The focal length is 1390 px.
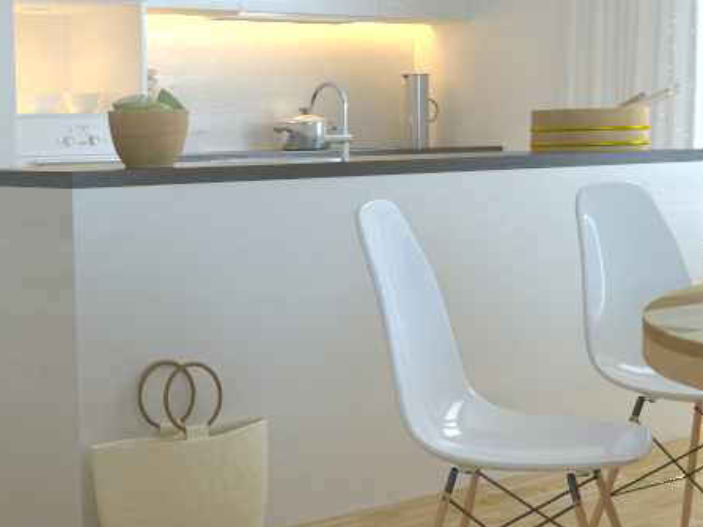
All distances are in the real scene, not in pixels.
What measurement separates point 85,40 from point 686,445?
2844 mm

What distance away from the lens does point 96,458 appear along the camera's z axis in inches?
123

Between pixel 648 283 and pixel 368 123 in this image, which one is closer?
pixel 648 283

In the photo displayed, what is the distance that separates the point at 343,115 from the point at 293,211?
338 millimetres

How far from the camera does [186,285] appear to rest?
3.38m

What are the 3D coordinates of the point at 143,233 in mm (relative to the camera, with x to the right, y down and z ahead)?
(-494, -72, 3288)

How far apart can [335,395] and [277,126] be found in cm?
305

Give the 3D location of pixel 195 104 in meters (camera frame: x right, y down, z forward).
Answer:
(-0.70, -0.72, 6.27)

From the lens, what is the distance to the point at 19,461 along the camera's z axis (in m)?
3.44

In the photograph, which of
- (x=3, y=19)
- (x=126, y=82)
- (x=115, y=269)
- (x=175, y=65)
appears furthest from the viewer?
(x=175, y=65)

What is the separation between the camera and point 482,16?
6802mm

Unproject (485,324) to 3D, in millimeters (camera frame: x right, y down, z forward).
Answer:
(381, 178, 4100)

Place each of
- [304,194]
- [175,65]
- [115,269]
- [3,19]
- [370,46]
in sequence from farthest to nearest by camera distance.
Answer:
[370,46] → [175,65] → [3,19] → [304,194] → [115,269]

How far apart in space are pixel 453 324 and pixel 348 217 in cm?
51

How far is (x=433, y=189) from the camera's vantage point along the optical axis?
3.92 meters

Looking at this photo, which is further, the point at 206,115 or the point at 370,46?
the point at 370,46

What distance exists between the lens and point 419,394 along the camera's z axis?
2.59 meters

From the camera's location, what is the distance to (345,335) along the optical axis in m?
3.74

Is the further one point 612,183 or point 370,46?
point 370,46

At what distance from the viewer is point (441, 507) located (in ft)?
8.15

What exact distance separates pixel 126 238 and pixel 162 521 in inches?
26.4

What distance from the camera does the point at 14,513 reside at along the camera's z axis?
3.48m

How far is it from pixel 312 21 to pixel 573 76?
3.93 feet
